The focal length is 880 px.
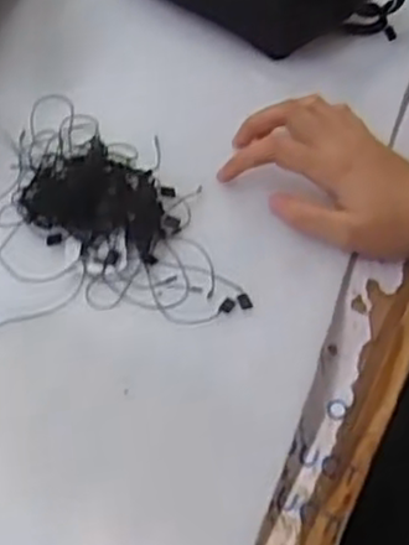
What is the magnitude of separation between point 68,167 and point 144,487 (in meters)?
0.209

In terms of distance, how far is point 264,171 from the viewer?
1.883 feet

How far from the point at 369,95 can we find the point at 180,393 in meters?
0.298

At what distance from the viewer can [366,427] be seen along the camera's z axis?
51.8 cm

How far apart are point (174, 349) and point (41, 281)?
9.0 cm

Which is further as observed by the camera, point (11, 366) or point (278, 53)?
point (278, 53)

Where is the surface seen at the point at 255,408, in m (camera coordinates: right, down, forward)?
(0.029, 0.076, 0.507)

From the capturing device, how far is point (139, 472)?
18.88 inches

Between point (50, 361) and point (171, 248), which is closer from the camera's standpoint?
point (50, 361)

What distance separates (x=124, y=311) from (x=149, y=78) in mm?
194

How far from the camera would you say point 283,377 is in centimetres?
51.8

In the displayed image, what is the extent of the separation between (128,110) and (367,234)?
0.187 m

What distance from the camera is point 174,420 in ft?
1.622

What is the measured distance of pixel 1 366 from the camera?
1.613 ft

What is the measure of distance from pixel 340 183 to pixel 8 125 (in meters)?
0.221

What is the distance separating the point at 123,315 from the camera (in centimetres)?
52.0

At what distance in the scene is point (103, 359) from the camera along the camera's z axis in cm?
50.3

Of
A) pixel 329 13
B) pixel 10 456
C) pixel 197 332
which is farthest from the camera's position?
pixel 329 13

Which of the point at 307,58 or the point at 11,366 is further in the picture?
the point at 307,58

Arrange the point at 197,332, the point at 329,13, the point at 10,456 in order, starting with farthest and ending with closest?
the point at 329,13 > the point at 197,332 > the point at 10,456

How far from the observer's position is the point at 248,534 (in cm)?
47.5

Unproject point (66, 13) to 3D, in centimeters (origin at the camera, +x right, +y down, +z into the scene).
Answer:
(-10.0, -18.9, 62.5)

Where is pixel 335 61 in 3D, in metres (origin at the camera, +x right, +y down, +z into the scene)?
(0.100, -0.162, 0.671)
